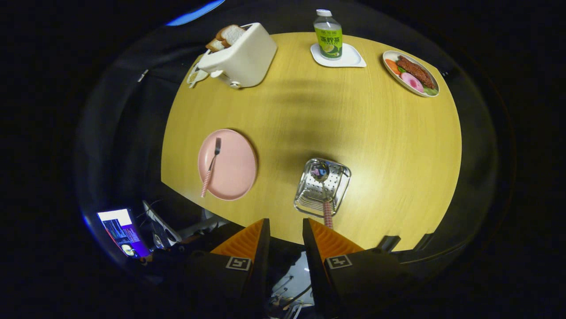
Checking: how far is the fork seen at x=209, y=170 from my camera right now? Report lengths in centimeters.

About 37.9 cm.

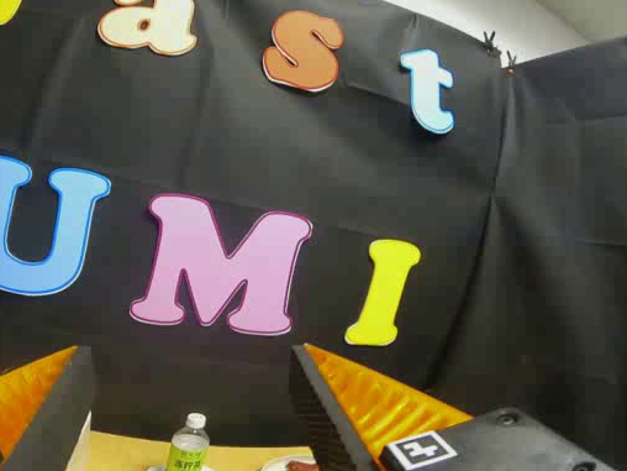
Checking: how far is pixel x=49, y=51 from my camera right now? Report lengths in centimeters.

About 65.6 cm.

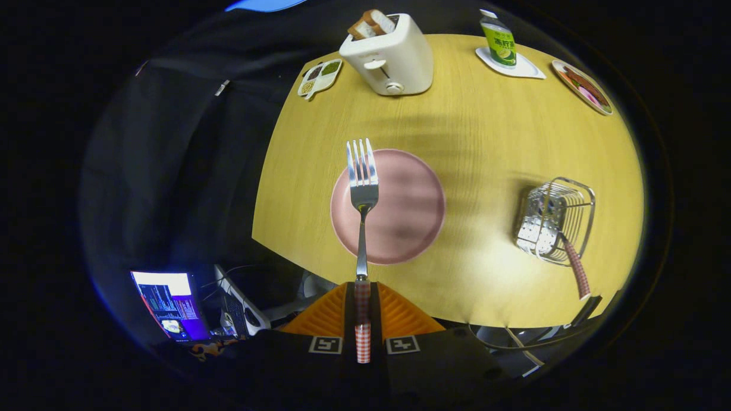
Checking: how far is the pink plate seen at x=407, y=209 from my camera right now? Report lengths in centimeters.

About 31.4 cm.

